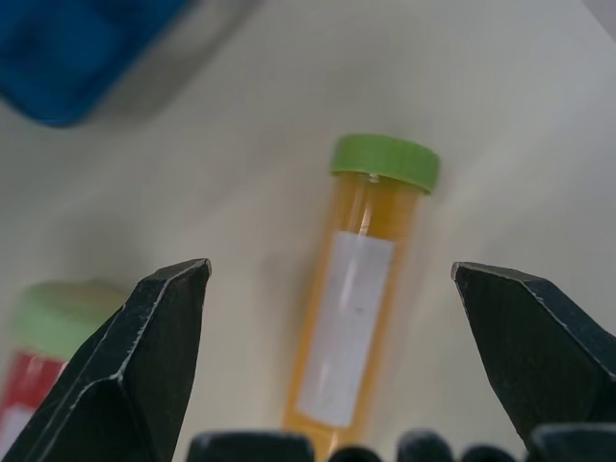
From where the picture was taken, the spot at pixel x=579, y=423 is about 6.1 cm away.
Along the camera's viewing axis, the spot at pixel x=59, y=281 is 14.3 cm out.
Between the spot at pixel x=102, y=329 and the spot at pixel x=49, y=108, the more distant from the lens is the spot at pixel x=49, y=108.
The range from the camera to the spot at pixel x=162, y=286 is 7.5 cm.
